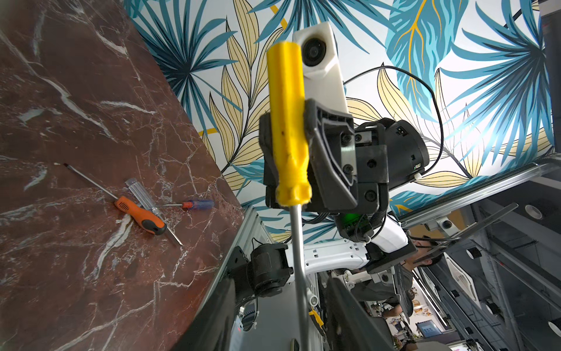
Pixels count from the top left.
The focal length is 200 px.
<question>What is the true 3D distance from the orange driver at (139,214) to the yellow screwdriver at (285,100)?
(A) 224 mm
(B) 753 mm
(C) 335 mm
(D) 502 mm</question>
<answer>C</answer>
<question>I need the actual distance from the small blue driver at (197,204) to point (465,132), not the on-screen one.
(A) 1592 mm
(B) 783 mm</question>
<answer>B</answer>
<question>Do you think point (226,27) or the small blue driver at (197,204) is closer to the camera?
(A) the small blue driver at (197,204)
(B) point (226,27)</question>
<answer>A</answer>
